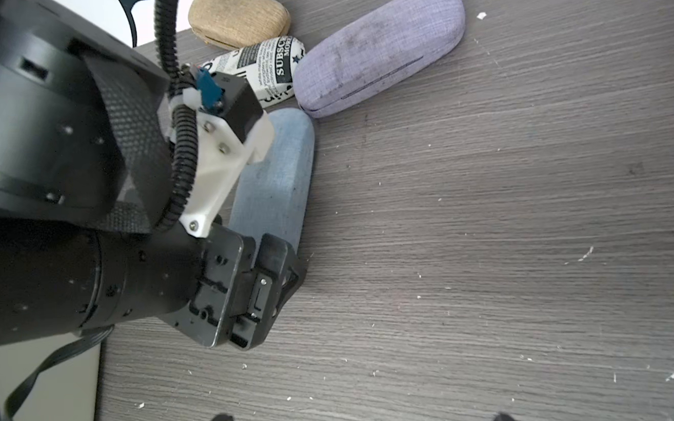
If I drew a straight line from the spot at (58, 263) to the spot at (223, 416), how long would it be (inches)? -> 3.8 in
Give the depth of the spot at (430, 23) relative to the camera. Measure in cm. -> 28.4 cm
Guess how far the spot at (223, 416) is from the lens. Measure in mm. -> 91 mm
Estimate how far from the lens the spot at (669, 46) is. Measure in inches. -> 8.8 in
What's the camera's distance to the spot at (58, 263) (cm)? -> 14.2 cm
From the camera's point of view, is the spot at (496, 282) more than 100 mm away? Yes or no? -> Yes
